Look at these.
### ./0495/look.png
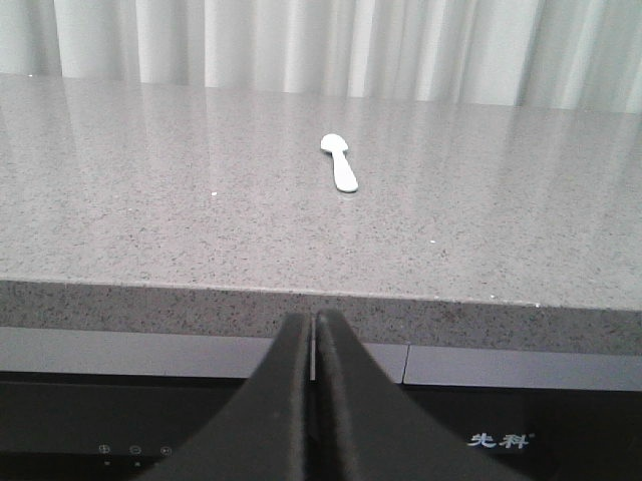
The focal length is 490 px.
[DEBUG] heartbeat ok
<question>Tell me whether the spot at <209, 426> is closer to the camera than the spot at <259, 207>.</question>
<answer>Yes</answer>
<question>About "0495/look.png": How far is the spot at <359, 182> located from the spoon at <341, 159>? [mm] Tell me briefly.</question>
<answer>Close to 48mm.</answer>
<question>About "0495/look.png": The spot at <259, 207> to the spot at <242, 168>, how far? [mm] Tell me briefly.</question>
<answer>Around 102mm, point to point.</answer>
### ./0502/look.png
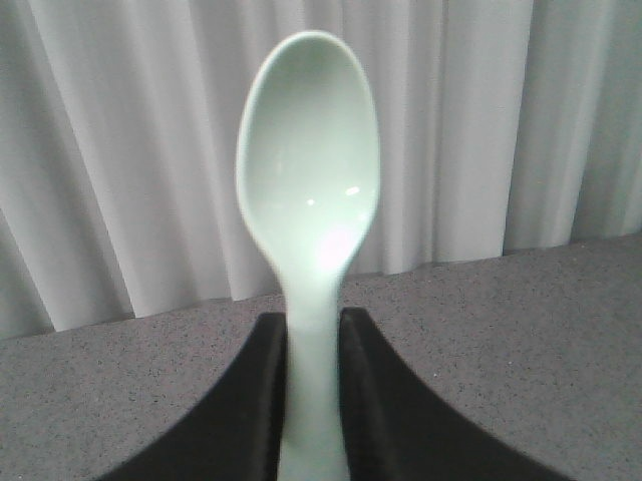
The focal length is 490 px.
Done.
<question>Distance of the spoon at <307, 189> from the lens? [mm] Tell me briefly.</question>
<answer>129mm or so.</answer>
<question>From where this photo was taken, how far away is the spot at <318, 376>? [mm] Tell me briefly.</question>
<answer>The camera is 103mm from the spot at <318, 376>.</answer>
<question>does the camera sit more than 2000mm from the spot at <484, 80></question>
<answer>No</answer>
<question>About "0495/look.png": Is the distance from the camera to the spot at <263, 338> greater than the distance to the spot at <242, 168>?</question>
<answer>No</answer>
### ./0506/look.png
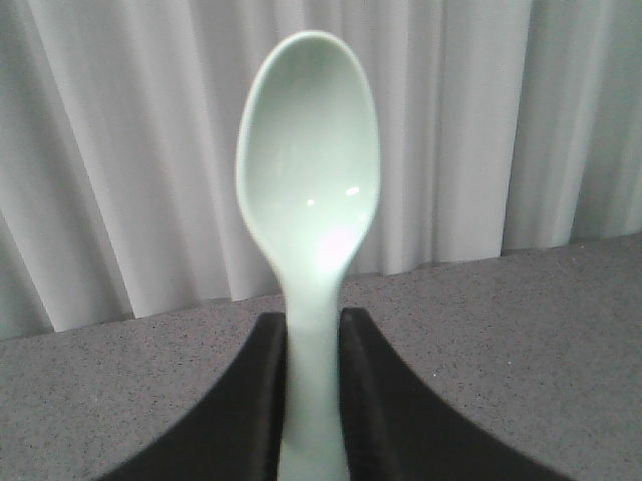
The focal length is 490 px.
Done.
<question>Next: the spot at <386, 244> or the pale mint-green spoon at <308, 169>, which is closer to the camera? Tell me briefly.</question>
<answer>Closer: the pale mint-green spoon at <308, 169></answer>
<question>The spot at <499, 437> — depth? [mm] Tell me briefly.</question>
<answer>It's about 530mm away.</answer>
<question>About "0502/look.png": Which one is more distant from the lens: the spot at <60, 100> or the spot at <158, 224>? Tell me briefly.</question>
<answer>The spot at <158, 224>, I'd say.</answer>
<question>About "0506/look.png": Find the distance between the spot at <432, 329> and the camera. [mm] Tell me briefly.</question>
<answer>About 676mm from the camera.</answer>
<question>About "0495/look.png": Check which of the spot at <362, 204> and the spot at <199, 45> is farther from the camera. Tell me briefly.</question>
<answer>The spot at <199, 45> is more distant.</answer>
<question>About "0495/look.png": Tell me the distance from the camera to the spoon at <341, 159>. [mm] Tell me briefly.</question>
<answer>About 554mm.</answer>
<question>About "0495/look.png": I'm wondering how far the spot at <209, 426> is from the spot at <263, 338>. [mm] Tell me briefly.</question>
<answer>Best guess: 288mm.</answer>
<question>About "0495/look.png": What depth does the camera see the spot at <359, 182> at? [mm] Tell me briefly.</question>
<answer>Somewhere near 519mm.</answer>
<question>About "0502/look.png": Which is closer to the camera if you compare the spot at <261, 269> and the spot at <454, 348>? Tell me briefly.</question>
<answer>That would be the spot at <454, 348>.</answer>
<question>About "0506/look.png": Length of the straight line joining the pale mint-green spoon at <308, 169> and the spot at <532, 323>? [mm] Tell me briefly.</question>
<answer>Looks like 633mm.</answer>
